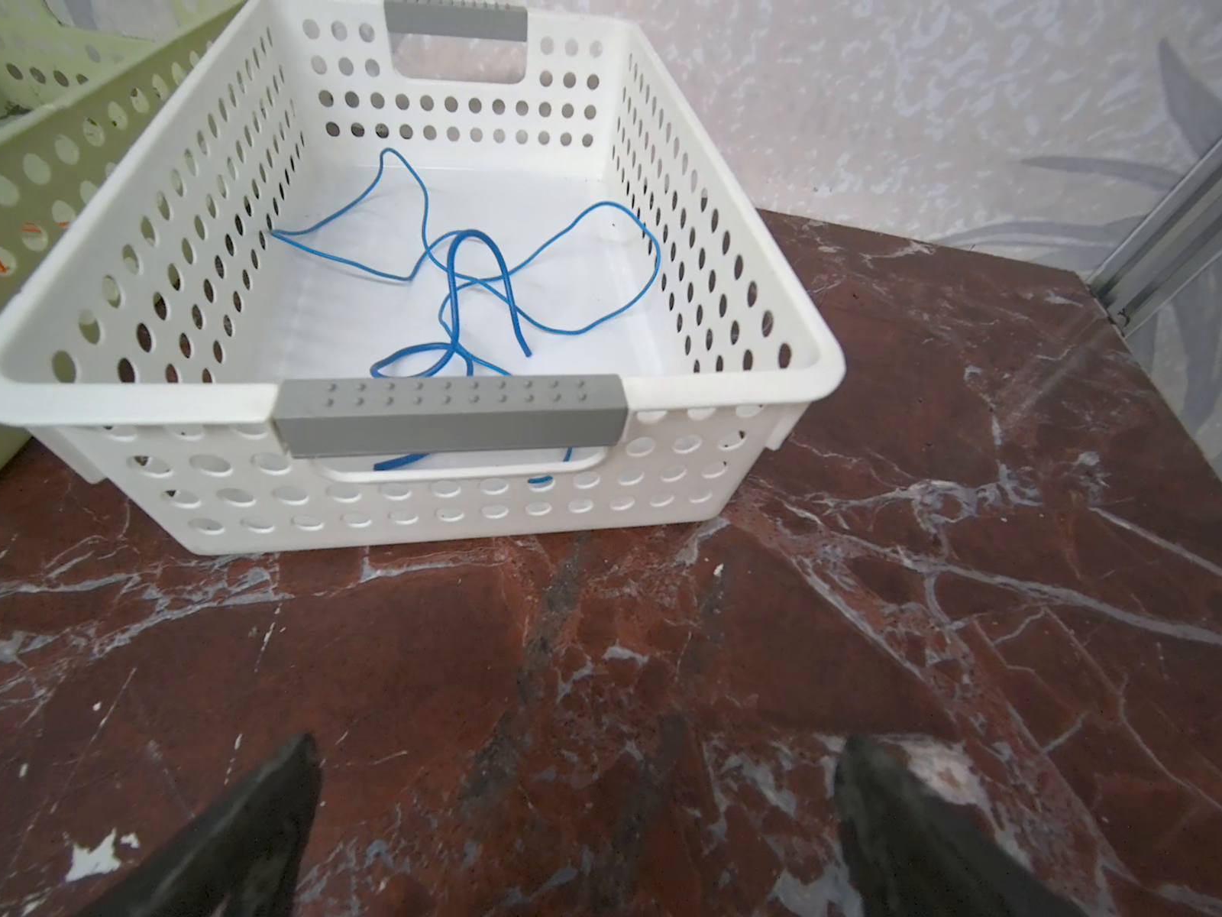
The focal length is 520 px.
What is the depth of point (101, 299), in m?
0.14
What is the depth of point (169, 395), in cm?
11.1
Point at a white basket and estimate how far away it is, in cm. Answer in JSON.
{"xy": [730, 262], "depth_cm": 19.4}
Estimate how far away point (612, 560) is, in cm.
19.3
